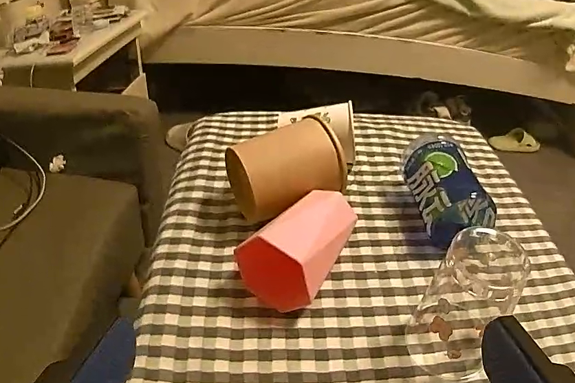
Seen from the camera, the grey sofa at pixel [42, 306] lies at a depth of 523 mm.
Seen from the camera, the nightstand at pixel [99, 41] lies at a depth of 975 mm.
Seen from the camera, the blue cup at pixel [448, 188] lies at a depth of 353 mm.
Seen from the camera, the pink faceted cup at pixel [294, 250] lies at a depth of 285 mm.
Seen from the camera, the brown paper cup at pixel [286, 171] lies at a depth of 356 mm.
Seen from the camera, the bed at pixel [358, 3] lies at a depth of 1289 mm.
